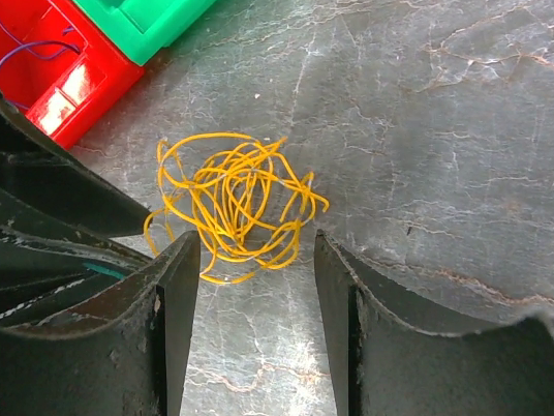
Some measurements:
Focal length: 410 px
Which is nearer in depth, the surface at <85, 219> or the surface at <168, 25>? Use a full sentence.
From the camera's viewpoint, the closer of the surface at <85, 219> and the surface at <168, 25> is the surface at <85, 219>.

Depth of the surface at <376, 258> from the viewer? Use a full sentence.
Seen from the camera, the surface at <376, 258> lies at a depth of 6.5in.

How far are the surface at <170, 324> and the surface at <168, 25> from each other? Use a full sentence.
The 3D distance between the surface at <170, 324> and the surface at <168, 25> comes to 6.6in.

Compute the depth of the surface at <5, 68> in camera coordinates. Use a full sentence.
From where the picture was taken, the surface at <5, 68> is about 11.7in away.

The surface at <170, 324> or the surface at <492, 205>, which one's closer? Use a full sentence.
For the surface at <492, 205> versus the surface at <170, 324>, closer to the camera is the surface at <170, 324>.

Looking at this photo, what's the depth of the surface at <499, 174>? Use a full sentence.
From where the picture was taken, the surface at <499, 174> is about 5.9in away.

